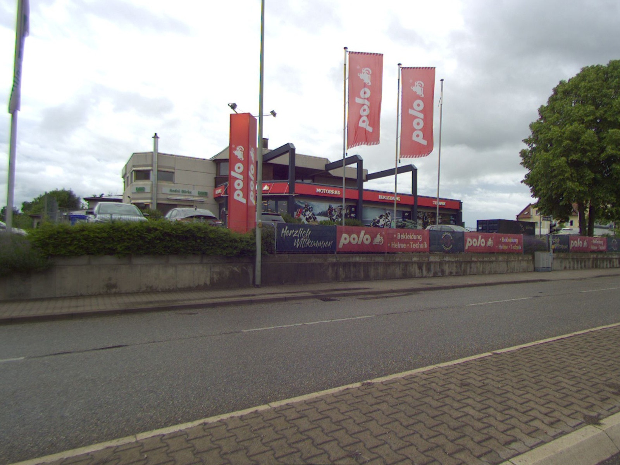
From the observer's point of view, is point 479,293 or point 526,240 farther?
point 526,240

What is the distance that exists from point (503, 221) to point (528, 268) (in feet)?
59.3

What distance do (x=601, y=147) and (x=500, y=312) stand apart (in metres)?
32.6

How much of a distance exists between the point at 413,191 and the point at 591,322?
1308 inches

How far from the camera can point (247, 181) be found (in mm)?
13384

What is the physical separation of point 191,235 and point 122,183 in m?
33.6

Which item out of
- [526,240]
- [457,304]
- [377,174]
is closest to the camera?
[457,304]

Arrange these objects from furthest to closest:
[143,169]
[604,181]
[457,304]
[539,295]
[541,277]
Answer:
[143,169] → [604,181] → [541,277] → [539,295] → [457,304]

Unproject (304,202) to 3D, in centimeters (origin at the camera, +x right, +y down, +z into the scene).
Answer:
(-45, -253, 3301)

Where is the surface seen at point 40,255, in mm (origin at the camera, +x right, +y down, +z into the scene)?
(-6709, 540, 9592)

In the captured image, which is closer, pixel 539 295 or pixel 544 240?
pixel 539 295

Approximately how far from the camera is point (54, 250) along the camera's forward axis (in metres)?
9.73

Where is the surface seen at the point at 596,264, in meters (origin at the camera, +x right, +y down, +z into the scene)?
(19.05, 2.04, 25.09)

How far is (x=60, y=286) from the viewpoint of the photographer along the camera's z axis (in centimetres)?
985

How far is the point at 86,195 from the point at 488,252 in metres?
69.0

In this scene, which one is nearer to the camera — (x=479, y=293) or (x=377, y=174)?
(x=479, y=293)

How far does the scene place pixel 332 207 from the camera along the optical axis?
34.5 metres

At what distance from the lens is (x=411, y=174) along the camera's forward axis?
39.2 m

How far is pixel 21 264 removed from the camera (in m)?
9.29

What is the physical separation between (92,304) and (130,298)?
1.26m

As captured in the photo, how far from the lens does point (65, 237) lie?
9.94 meters

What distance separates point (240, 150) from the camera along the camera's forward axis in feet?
43.8

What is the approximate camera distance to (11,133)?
10.3m
